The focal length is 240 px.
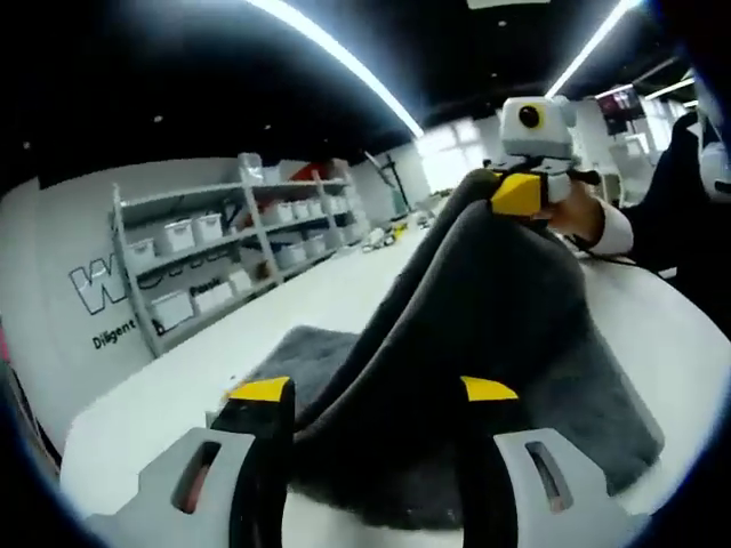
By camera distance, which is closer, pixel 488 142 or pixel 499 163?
pixel 499 163

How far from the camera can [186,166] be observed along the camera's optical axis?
2.17 metres

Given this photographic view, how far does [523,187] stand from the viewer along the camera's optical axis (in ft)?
0.41

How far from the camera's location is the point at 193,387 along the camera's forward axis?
30.5 cm

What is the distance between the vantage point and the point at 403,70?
264.3 cm

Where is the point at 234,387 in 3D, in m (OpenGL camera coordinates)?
(-0.191, -0.161, -0.278)

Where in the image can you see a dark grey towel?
(491, 297)

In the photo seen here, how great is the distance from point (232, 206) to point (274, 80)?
5.595ft

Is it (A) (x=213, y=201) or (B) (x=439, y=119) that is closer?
(A) (x=213, y=201)

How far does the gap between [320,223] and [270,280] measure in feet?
6.58

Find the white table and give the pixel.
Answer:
[343, 291]

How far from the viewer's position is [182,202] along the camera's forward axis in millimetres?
1790

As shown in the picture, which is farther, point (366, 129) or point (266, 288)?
point (366, 129)

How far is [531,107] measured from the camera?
146 mm

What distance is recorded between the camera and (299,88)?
229.5 cm

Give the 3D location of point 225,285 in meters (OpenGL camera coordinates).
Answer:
(-1.496, -0.129, -2.210)

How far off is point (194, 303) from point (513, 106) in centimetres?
253.5

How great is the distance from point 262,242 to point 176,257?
1.02m

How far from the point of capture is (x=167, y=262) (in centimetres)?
143.2
